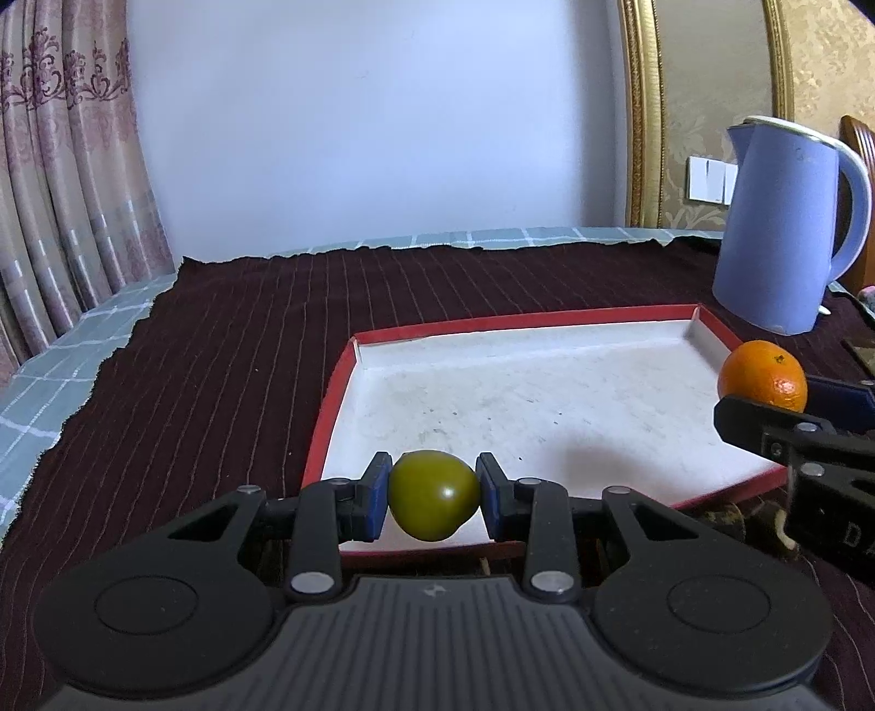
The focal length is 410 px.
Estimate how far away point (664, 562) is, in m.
0.061
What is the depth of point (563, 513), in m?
0.084
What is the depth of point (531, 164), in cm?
78.8
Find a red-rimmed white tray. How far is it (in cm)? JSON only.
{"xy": [588, 401], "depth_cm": 28.2}
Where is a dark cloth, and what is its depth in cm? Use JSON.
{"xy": [208, 403], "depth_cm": 32.1}
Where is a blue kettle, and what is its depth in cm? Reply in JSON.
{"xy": [776, 265], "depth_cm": 31.0}
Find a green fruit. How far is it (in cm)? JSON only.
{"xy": [432, 487], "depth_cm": 12.3}
